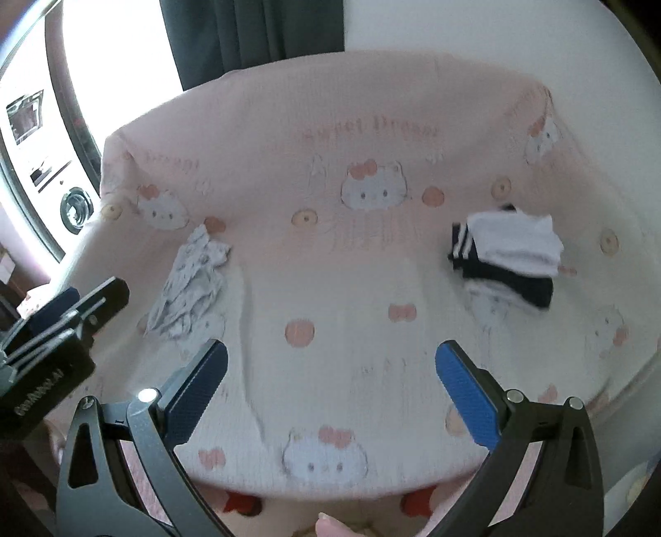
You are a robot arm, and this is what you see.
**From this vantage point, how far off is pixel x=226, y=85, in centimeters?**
I'd estimate 46.1 cm.

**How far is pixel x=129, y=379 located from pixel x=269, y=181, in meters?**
They're about 0.628 m apart.

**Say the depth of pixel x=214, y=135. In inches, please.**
Close to 21.3 in.

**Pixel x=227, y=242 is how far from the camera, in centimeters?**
68.4 cm, roughly.

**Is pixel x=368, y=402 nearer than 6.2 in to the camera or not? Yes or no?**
No

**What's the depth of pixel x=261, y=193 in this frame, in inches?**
26.3 in or so.

